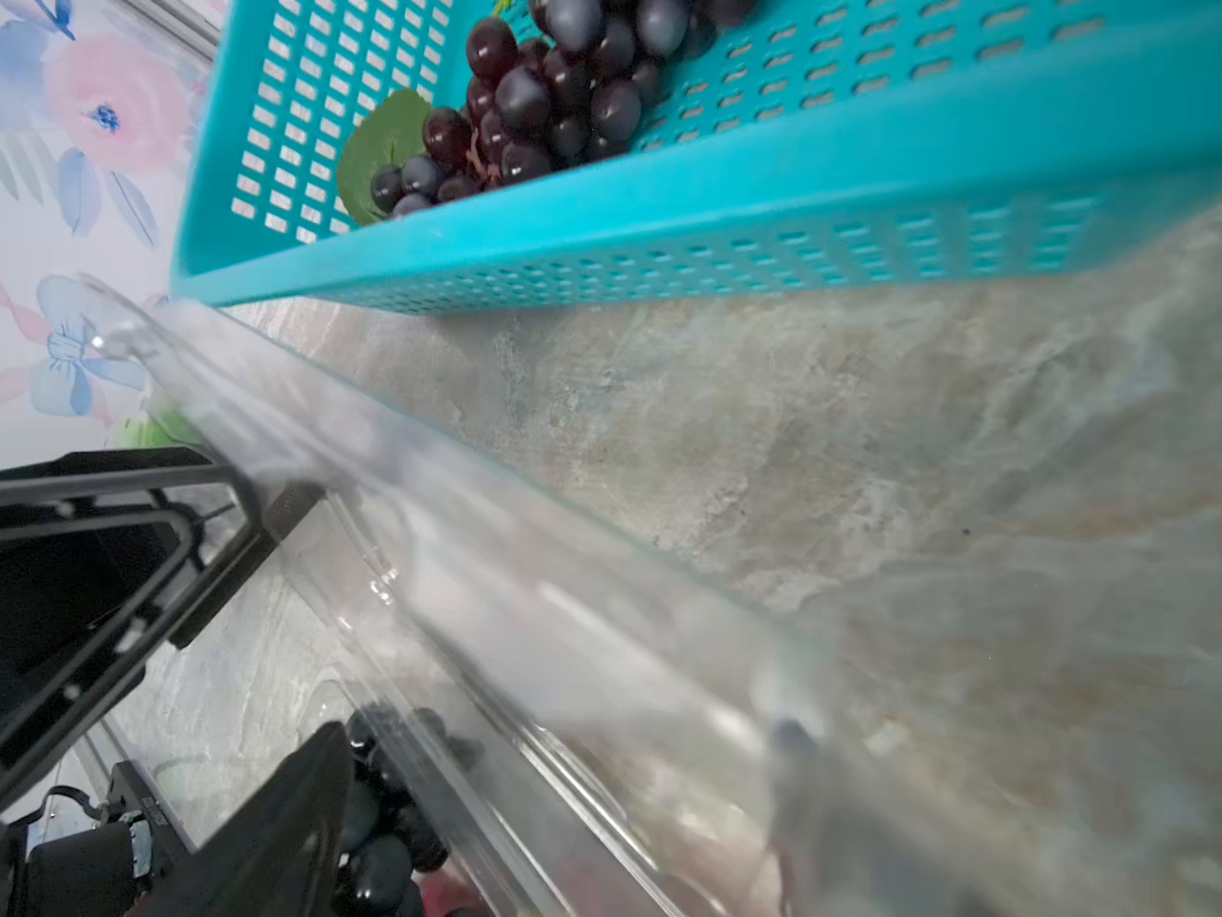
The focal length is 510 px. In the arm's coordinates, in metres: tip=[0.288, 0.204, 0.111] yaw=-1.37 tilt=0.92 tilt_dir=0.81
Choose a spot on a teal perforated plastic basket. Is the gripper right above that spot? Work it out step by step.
Teal perforated plastic basket: pixel (1103, 97)
Spot straight below the gripper: (757, 685)
Offset right in the picture ~ 0.079 m
Offset up in the picture ~ 0.074 m
Picture right, in the arm's axes = (cos(yaw), sin(yaw)) = (cos(-1.37), sin(-1.37)) = (0.199, -0.980)
Picture up, in the arm's axes = (-sin(yaw), cos(yaw)) = (0.980, 0.199)
Move = offset right * picture right + offset up * picture up = 0.079 * (0.199, -0.980) + 0.074 * (0.980, 0.199) = (0.088, -0.063) m
Goal = tip + move = (0.288, 0.204) + (0.088, -0.063) = (0.376, 0.141) m
Length of the move = sqrt(0.088**2 + (-0.063)**2) = 0.108 m
Lined up (within 0.02 m)? 0.108 >= 0.02, so no
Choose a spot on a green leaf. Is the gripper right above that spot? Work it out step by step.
Green leaf: pixel (385, 138)
Spot straight below the gripper: (757, 685)
Offset right in the picture ~ -0.137 m
Offset up in the picture ~ 0.225 m
Picture right, in the arm's axes = (cos(yaw), sin(yaw)) = (cos(-1.37), sin(-1.37)) = (0.199, -0.980)
Picture up, in the arm's axes = (-sin(yaw), cos(yaw)) = (0.980, 0.199)
Move = offset right * picture right + offset up * picture up = -0.137 * (0.199, -0.980) + 0.225 * (0.980, 0.199) = (0.193, 0.179) m
Goal = tip + move = (0.288, 0.204) + (0.193, 0.179) = (0.481, 0.383) m
Length of the move = sqrt(0.193**2 + 0.179**2) = 0.263 m
Lined up (within 0.02 m)? 0.263 >= 0.02, so no
